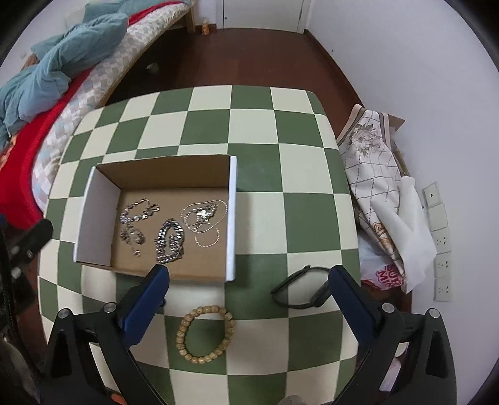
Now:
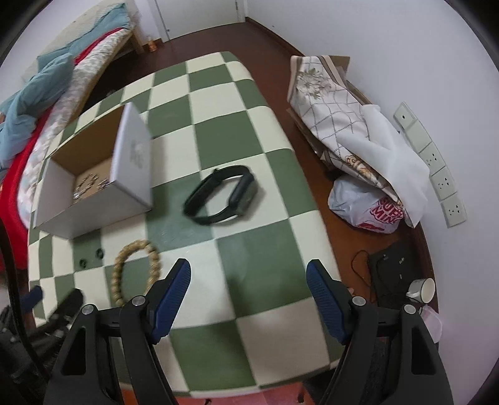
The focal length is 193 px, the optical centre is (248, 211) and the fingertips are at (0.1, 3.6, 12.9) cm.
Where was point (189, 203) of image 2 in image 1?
[275, 290]
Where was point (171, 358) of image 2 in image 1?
[225, 400]
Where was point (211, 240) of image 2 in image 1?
[286, 318]
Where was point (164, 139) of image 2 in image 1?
[250, 197]
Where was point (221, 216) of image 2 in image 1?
[299, 306]
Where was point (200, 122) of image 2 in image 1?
[290, 192]
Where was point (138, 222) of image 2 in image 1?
[216, 287]
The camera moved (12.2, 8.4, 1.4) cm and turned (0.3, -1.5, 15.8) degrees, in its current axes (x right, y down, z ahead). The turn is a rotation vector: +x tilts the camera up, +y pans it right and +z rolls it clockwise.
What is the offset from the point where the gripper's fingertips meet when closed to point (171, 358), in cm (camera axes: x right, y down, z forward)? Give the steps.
Same point in image 1: (225, 400)
Lens distortion: too large to triangulate
Depth ≈ 15.0 cm
Right of the camera ≈ -8.3 cm
Down from the camera ≈ 15.8 cm
From the fingertips = (right, down, depth) − fingertips = (-8.3, 15.8, 15.0) − (0.1, 3.6, 12.9) = (-8.4, 12.2, 2.1) cm
Between the fingers? no
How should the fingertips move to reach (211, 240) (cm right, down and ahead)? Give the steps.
Same point in image 1: (286, 318)
Lens distortion: too large to triangulate
Depth ≈ 18.9 cm
Right of the camera = (x − centre x) × depth / focal length = (211 − 248) × 18.9 / 193 = -3.6 cm
Down from the camera = (y − centre y) × depth / focal length = (240 − 211) × 18.9 / 193 = 2.8 cm
From the fingertips = (right, down, depth) − fingertips = (-3.6, 2.8, 18.9) − (0.1, 3.6, 12.9) = (-3.7, -0.8, 6.0) cm
Between the fingers? no
